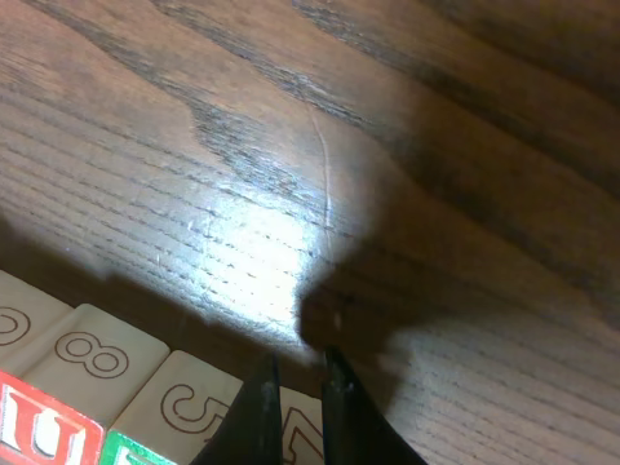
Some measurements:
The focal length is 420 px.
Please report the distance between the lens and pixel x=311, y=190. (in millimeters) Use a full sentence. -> The depth of pixel x=311, y=190 is 93 millimeters.
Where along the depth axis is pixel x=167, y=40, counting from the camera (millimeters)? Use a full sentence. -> Measured from the camera, pixel x=167, y=40 is 88 millimeters away.
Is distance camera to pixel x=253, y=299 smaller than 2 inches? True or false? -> false
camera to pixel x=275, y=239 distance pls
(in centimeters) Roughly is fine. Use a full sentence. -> The distance between the lens and pixel x=275, y=239 is 10 centimeters.
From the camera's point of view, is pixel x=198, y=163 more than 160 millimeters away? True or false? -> false
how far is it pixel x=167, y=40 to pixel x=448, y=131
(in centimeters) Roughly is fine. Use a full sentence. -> The vector from pixel x=167, y=40 to pixel x=448, y=131 has a length of 6 centimeters.
